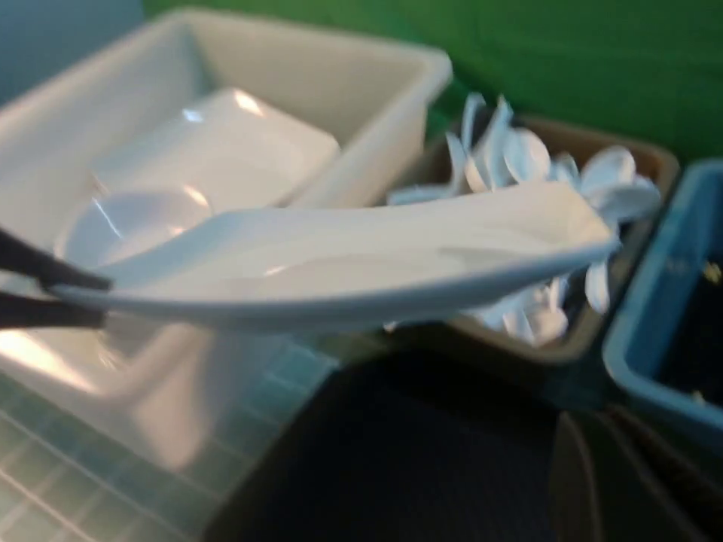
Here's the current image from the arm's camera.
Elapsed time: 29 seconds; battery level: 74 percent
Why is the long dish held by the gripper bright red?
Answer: It isn't red; it's white.
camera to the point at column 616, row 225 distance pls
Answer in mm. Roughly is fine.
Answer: 595 mm
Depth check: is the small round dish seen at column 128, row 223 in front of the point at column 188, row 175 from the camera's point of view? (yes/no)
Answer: yes
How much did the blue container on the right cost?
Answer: The photo can't tell me its price.
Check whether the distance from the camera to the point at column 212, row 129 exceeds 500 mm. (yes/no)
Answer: yes
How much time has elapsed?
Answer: 29 seconds
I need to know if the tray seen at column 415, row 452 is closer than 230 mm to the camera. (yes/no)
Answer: no
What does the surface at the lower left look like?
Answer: A pale green surface with a grid of lines.
